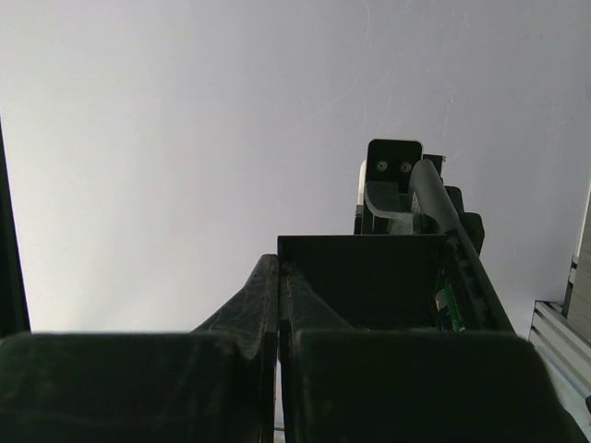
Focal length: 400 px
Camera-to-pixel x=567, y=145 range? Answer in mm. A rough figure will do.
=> I'd estimate 585 mm.
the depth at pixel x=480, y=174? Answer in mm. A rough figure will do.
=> Estimated at 613 mm.
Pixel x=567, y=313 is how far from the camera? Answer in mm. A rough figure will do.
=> About 551 mm.
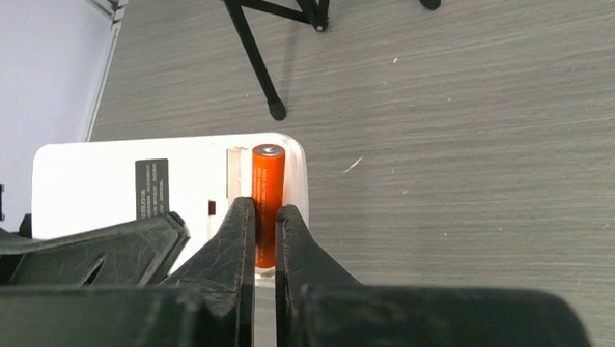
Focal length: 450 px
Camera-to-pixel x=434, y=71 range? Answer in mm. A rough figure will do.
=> I'd estimate 459 mm.
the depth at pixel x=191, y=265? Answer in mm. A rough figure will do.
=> Estimated at 91 mm.
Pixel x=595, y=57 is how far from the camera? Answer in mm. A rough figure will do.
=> About 399 mm.
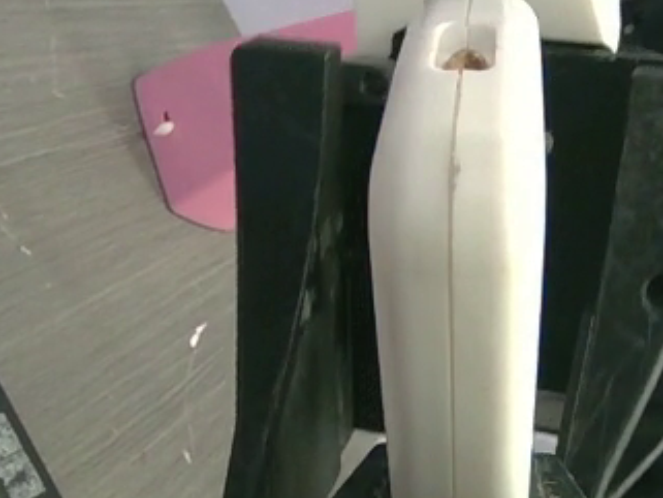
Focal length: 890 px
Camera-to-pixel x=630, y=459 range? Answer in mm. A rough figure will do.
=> I'd estimate 173 mm.
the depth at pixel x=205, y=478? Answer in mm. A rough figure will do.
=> Estimated at 537 mm.
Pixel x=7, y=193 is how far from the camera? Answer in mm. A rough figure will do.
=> About 513 mm.
